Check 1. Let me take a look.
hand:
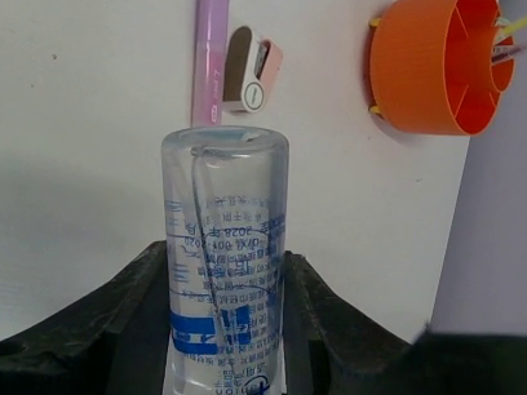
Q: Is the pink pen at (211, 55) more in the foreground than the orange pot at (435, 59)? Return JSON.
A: {"value": true}
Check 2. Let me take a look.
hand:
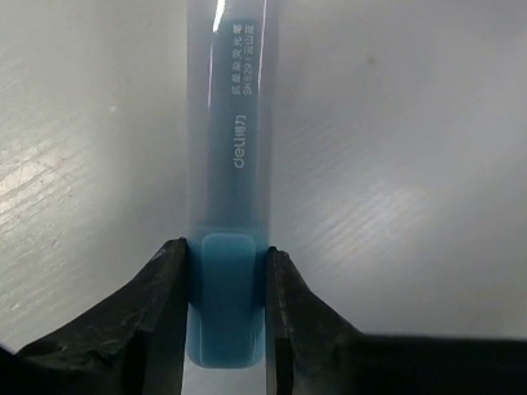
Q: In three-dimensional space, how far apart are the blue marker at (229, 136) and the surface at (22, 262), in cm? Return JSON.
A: {"value_cm": 7.9}
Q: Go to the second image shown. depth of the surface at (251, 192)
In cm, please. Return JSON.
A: {"value_cm": 13.8}
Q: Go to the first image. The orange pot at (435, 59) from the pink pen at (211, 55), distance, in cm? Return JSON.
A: {"value_cm": 21.6}
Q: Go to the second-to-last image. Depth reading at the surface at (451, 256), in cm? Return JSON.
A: {"value_cm": 77.3}
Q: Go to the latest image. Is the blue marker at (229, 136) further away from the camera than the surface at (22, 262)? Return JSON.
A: {"value": false}
